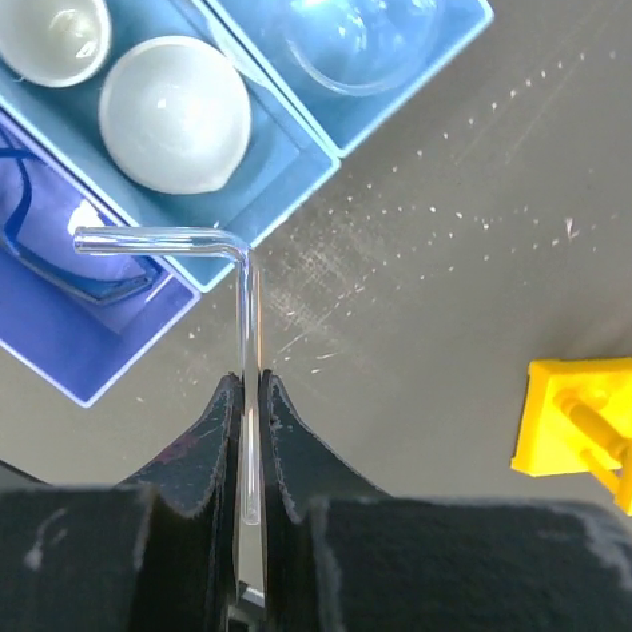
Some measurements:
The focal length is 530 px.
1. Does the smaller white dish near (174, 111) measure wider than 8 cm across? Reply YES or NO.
NO
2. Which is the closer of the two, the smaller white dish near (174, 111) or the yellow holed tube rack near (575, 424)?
smaller white dish
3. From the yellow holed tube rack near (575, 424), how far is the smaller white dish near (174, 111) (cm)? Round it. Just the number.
28
